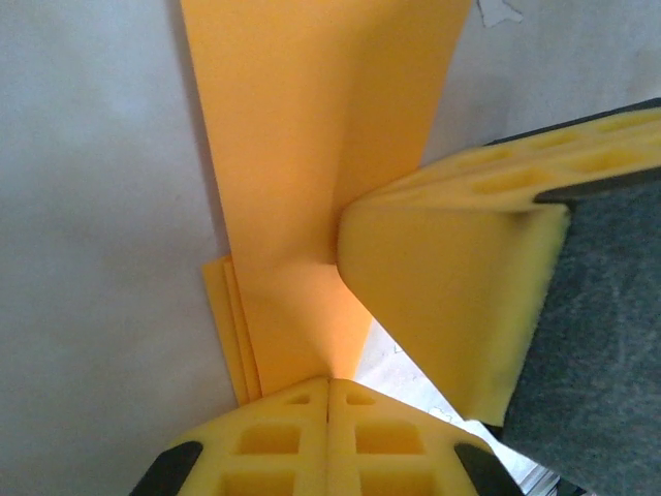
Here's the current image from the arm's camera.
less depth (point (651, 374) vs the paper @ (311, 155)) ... point (651, 374)
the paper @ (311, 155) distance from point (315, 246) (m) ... 0.017
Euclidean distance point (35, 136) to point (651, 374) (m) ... 0.079
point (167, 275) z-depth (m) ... 0.064
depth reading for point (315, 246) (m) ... 0.077
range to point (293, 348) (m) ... 0.083
